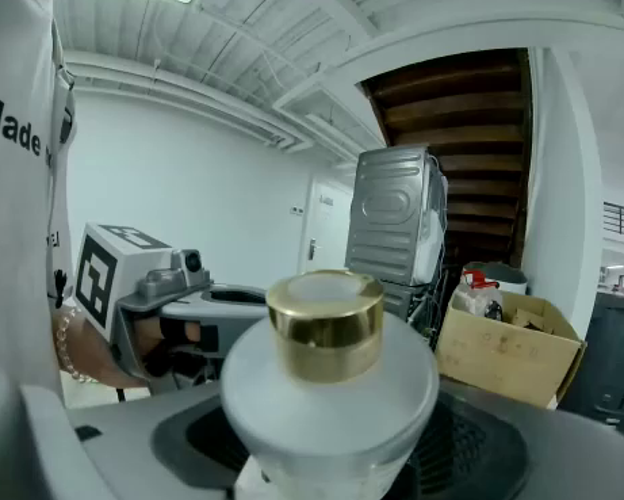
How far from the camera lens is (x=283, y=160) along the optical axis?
270.7cm

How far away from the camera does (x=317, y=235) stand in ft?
10.512

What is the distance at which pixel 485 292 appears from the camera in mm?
747

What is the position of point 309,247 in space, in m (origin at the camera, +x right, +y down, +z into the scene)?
(-0.043, -0.043, 3.108)

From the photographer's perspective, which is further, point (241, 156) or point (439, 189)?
point (241, 156)

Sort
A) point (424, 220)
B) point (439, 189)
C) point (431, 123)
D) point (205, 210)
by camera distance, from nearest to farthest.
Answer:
point (424, 220) < point (439, 189) < point (431, 123) < point (205, 210)

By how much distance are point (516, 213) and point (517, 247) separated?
637 millimetres

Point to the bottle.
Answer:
(326, 385)

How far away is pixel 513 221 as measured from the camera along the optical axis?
61.76 inches

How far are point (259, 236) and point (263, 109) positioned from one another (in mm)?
1443

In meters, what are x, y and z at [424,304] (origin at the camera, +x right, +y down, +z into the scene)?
(0.688, 0.320, 1.110)

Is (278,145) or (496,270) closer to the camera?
(496,270)

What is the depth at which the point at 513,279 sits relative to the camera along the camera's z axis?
3.543 ft

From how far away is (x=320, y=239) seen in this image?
3247mm

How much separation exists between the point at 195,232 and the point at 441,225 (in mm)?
2269

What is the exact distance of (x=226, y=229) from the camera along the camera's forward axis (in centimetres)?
229.5

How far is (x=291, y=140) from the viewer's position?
2.414 metres

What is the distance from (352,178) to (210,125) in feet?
7.603
